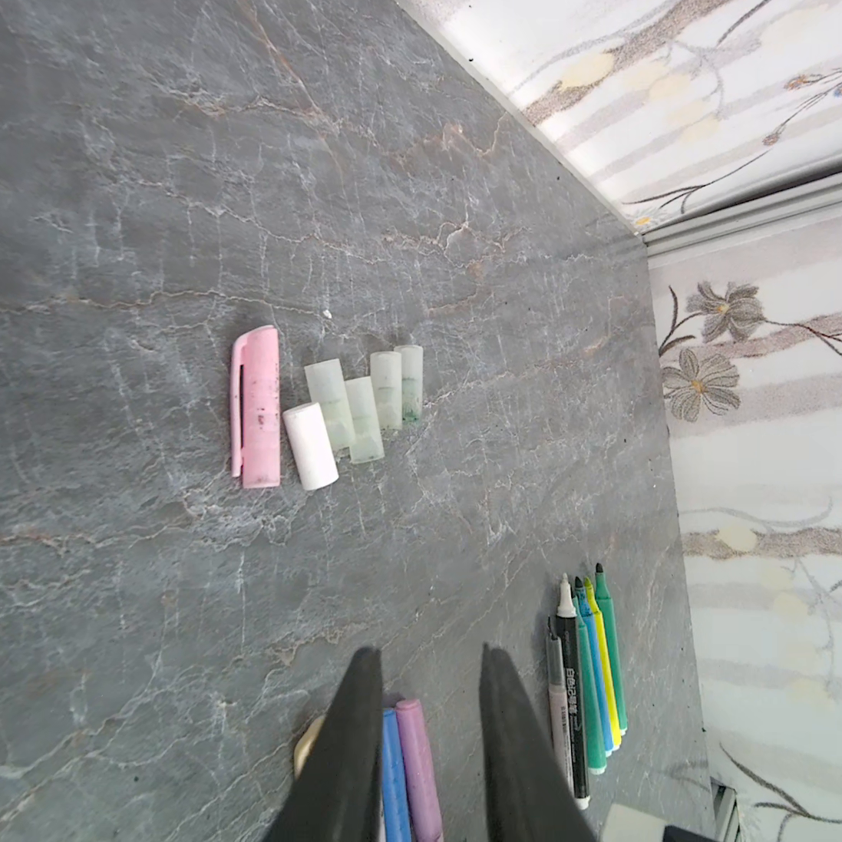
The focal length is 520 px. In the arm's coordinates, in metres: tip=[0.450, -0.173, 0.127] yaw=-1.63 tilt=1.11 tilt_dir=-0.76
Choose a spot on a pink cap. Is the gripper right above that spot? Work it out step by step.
Pink cap: at (259, 407)
Going straight down, the gripper lands at: (142, 620)
Gap right in the image: about 0.026 m
Gap up in the image: about 0.067 m
Image right, in the arm's axes = (cos(yaw), sin(yaw)) = (cos(-1.63), sin(-1.63)) = (-0.059, -0.998)
Image up, in the arm's axes = (-sin(yaw), cos(yaw)) = (0.998, -0.059)
Move = gap right * image right + gap up * image up = 0.026 * (-0.059, -0.998) + 0.067 * (0.998, -0.059) = (0.065, -0.030) m
Goal = tip + move = (0.450, -0.173) + (0.065, -0.030) = (0.515, -0.203) m
Length of the move = sqrt(0.065^2 + (-0.030)^2) = 0.072 m
Lined up (within 0.02 m)? 0.072 >= 0.02, so no
